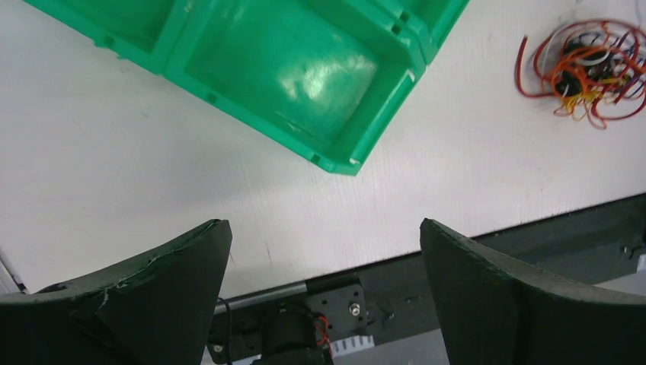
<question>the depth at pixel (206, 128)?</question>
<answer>Approx. 12.4 inches.</answer>
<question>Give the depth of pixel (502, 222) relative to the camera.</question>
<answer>Approx. 16.0 inches.</answer>
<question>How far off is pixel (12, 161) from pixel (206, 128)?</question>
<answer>Approx. 6.9 inches.</answer>
